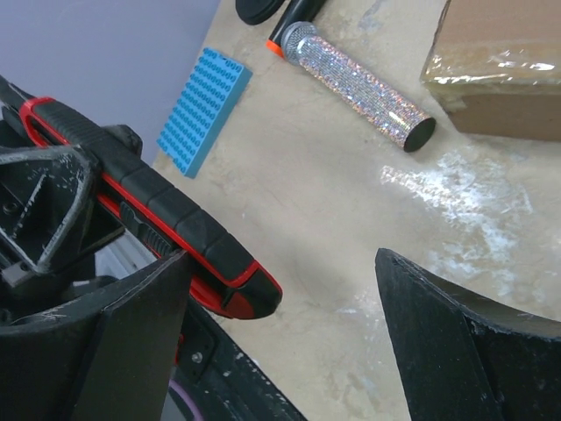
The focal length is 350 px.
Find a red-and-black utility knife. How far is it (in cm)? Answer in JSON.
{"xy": [232, 285], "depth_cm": 14.0}
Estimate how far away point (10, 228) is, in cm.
17.9
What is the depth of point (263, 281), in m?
0.144
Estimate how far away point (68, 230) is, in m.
0.165
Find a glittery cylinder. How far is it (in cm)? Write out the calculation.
Location: (400, 120)
Endpoints: (344, 101), (367, 71)
Size in pixels = sqrt((367 - 344)**2 + (101 - 71)**2) = 38 px
True size ~ 3.6 cm
Distance from the camera = focal length * true size / size in pixels = 350 * 3.6 / 38 = 33.2 cm
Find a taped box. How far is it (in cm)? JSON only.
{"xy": [492, 72], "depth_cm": 20.6}
